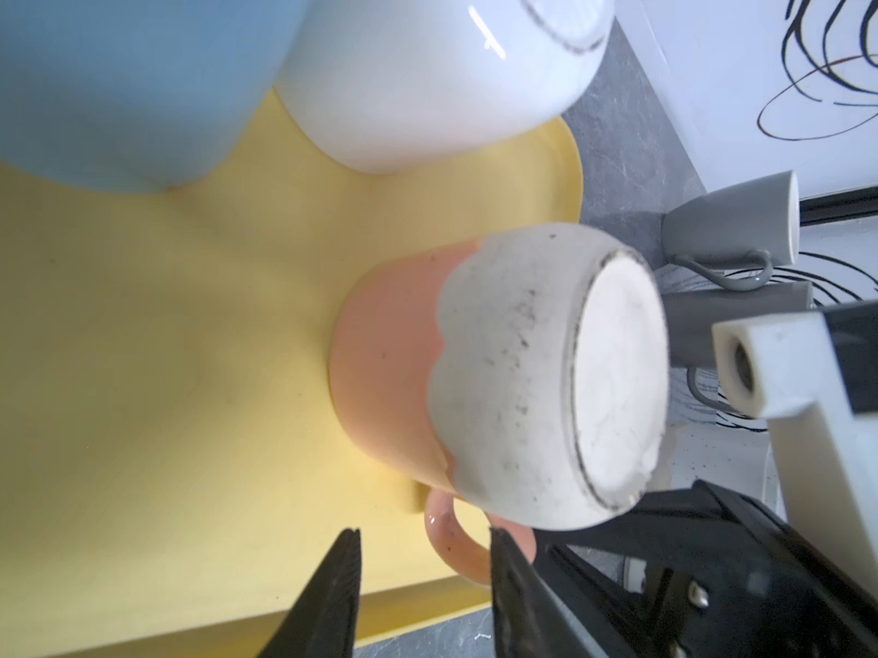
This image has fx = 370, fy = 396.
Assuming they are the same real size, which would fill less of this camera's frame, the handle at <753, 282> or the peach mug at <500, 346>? the handle
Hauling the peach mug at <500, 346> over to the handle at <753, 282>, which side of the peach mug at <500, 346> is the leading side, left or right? right
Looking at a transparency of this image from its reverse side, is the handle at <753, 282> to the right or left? left
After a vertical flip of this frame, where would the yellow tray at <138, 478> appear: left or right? left
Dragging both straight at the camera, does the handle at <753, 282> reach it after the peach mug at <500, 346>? yes
